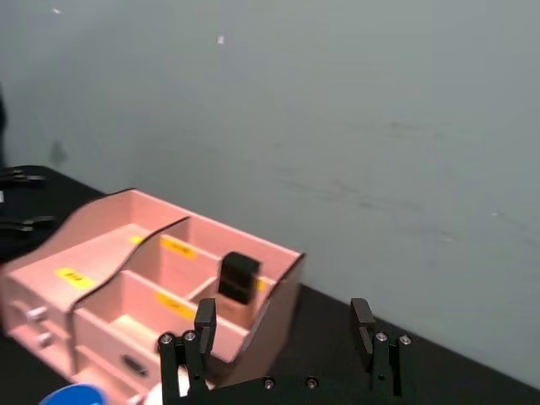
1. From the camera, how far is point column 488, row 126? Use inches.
Approx. 16 in
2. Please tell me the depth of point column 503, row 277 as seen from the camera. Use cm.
Approx. 44 cm
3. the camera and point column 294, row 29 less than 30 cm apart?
No
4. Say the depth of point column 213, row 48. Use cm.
Approx. 55 cm
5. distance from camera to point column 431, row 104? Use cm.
Approx. 42 cm
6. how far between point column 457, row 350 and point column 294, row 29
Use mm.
Approx. 532 mm
